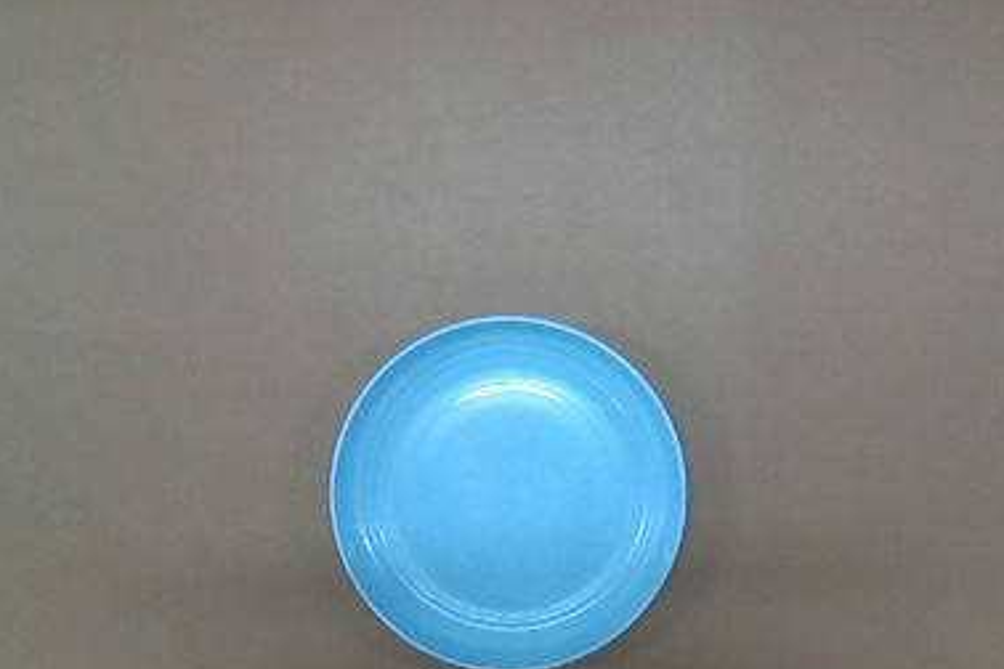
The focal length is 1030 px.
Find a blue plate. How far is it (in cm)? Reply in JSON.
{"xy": [505, 465], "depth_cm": 58.7}
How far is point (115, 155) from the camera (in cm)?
59.9
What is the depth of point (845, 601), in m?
0.59
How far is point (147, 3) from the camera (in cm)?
60.0
